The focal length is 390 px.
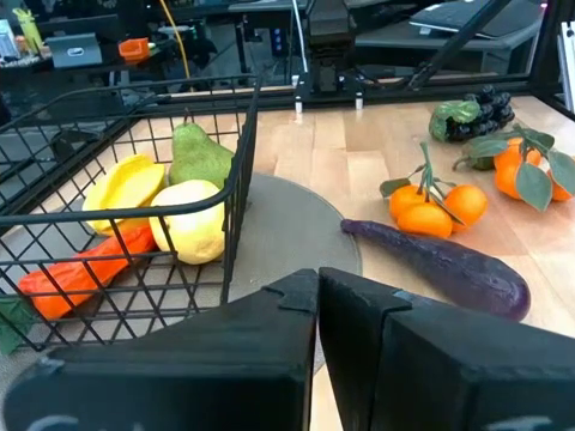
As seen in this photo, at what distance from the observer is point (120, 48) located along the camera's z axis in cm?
203.9

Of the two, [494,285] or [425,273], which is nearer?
[494,285]

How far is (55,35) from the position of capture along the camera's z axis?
211.5 cm

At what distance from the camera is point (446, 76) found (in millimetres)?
758

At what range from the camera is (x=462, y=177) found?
0.46 meters

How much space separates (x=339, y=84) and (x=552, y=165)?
432 mm

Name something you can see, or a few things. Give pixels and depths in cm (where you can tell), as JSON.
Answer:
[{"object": "carrot", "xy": [88, 274]}, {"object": "green fruit", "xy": [195, 156], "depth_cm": 36.8}]

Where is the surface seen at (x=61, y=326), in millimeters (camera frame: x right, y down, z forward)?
(-176, 86, 296)

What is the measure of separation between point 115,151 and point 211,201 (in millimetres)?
476

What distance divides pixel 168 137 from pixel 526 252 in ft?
1.75

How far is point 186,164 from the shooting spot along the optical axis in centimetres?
36.8

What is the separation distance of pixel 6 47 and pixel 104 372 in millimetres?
3086

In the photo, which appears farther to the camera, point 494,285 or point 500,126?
point 500,126

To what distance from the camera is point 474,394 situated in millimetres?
41

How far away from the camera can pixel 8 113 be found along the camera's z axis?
7.742 feet

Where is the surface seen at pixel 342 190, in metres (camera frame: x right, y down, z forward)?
(0.062, -0.028, 0.448)

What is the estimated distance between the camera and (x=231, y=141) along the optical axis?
23.58 inches

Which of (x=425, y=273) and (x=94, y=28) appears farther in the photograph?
(x=94, y=28)
